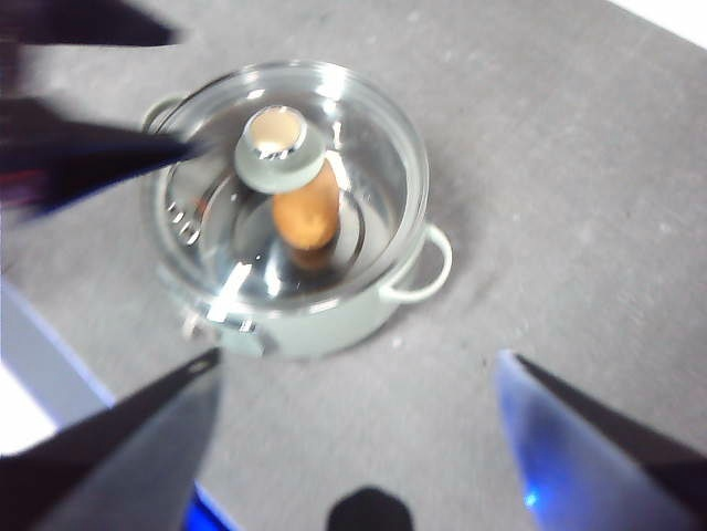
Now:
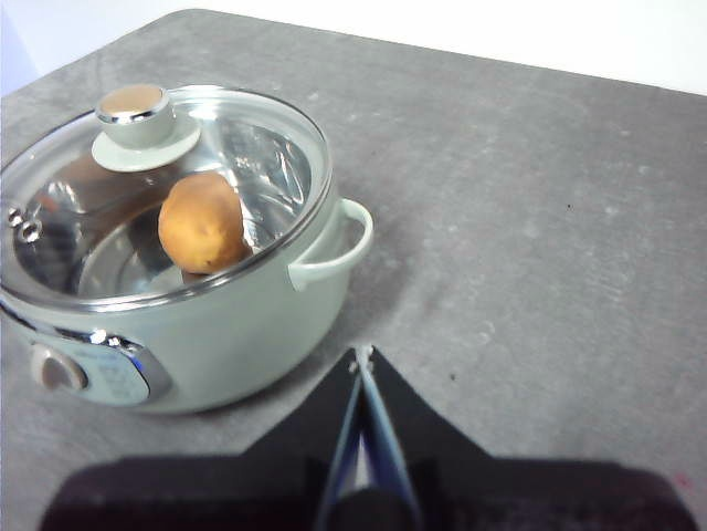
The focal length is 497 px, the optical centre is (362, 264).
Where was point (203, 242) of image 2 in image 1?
[309, 229]
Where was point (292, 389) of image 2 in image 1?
[358, 345]
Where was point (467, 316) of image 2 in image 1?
[509, 311]
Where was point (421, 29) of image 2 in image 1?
out of view
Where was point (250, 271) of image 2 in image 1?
[352, 298]
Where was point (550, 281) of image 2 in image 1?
[587, 291]
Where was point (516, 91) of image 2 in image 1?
[621, 54]
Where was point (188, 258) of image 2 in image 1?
[294, 238]
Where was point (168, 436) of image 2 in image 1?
[264, 364]
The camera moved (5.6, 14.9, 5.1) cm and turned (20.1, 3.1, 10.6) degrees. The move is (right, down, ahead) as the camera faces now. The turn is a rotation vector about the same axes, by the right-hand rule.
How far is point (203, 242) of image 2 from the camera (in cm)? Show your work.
In image 1: (309, 229)
Lens distortion: small
Corrected for the turn = (309, 229) rotated by (-20.1, -3.1, -10.6) degrees = (290, 420)
Disparity in y = 420 - 242 = 178 px
Pixels from centre = 420 - 264 = 156 px
Depth = (focal length × move down - pixels from centre × move ahead) / disparity = (497 × 14.9 - 156 × 5.1) / 178 = (7405.3 - 795.6) / 178 = 6609.7 / 178 = 37.1 cm
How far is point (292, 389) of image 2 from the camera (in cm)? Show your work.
In image 1: (358, 345)
Lens distortion: small
Corrected for the turn = (358, 345) rotated by (-20.1, -3.1, -10.6) degrees = (363, 545)
Disparity in y = 545 - 389 = 156 px
Pixels from centre = 545 - 264 = 281 px
Depth = (focal length × move down - pixels from centre × move ahead) / disparity = (497 × 14.9 - 281 × 5.1) / 156 = (7405.3 - 1433.1) / 156 = 5972.2 / 156 = 38.3 cm
